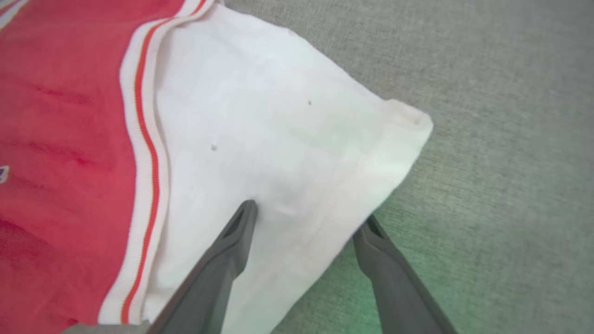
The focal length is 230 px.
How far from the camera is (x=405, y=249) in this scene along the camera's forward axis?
0.098 m

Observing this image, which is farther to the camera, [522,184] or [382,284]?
[522,184]

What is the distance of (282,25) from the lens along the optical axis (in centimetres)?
11.9

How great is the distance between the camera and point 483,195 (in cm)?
9.9

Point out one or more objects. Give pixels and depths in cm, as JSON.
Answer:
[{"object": "garment", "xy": [278, 116], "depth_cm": 10.4}, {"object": "grey upholstery", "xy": [487, 139], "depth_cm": 10.3}]

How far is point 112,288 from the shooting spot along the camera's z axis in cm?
9.9

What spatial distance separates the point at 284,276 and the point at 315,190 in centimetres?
3.9

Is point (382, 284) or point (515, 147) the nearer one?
point (382, 284)

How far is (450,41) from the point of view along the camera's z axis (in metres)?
0.112

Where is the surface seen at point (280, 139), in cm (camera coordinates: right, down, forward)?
(-0.7, -1.2, 10.2)

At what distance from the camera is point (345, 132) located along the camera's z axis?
10.0 centimetres

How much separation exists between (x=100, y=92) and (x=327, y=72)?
0.109m

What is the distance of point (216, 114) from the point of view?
0.107 meters

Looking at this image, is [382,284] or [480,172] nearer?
[382,284]

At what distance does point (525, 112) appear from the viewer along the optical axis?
104mm

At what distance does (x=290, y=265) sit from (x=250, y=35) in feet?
0.360

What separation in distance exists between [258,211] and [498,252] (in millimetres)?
104

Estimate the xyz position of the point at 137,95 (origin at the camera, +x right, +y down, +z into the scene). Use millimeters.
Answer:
(-75, -33, 107)
